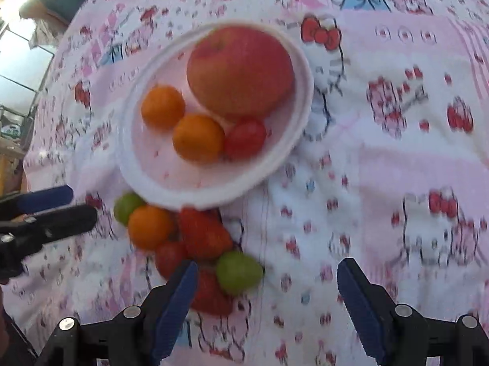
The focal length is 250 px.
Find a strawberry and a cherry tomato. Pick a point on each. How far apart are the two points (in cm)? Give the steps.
Strawberry: pixel (207, 239), depth ≈ 16.7 cm
Cherry tomato: pixel (245, 140), depth ≈ 18.2 cm
Gap in the image plane ≈ 7.7 cm
Depth gap = 18.2 - 16.7 = 1.5 cm
Total distance = sqrt(gap in the image plane^2 + depth gap^2) = sqrt(7.7^2 + 1.5^2) = 7.8 cm
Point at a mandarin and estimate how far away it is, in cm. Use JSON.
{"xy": [162, 108], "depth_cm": 19.7}
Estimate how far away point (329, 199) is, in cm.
17.1
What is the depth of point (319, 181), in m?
0.176
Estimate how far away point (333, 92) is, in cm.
18.1
